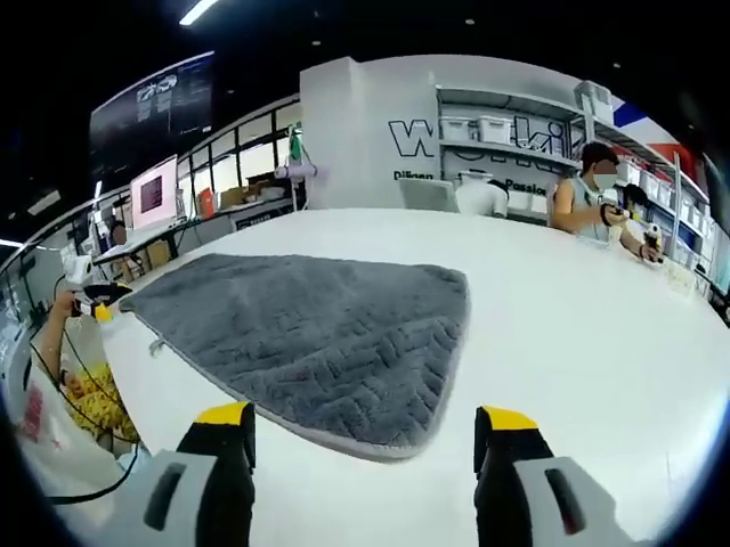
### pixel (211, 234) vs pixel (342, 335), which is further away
Pixel (211, 234).

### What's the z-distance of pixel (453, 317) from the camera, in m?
0.264 m.

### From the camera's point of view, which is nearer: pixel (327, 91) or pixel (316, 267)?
Pixel (316, 267).

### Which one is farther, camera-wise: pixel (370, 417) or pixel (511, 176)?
Pixel (511, 176).

